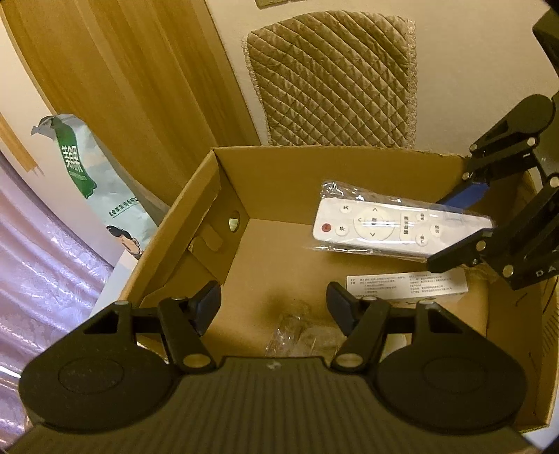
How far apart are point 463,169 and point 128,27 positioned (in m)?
0.572

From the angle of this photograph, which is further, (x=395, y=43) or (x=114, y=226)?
(x=395, y=43)

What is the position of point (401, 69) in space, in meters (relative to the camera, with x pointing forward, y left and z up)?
(0.442, -0.276, 0.331)

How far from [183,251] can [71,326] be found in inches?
50.03

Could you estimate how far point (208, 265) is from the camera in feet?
0.942

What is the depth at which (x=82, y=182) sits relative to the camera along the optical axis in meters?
0.225

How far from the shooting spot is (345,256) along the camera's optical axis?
0.299 meters

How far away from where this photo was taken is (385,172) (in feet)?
0.730

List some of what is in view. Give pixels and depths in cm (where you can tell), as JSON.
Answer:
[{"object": "white remote", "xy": [384, 227], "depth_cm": 17.4}, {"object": "open box", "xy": [182, 223], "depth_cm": 24.3}, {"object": "clear bag", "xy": [297, 331]}, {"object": "white carton", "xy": [407, 286], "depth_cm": 21.3}]

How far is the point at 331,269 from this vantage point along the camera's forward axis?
295mm

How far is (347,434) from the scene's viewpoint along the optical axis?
0.113 feet

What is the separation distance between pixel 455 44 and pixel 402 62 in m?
0.175

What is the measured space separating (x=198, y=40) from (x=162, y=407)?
706 millimetres

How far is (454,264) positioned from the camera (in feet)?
0.465

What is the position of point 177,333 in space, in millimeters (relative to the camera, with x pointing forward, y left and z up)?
(74, 31, -35)

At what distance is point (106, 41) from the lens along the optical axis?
1.000 feet

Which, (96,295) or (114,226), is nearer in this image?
(114,226)

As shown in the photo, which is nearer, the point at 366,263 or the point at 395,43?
the point at 366,263
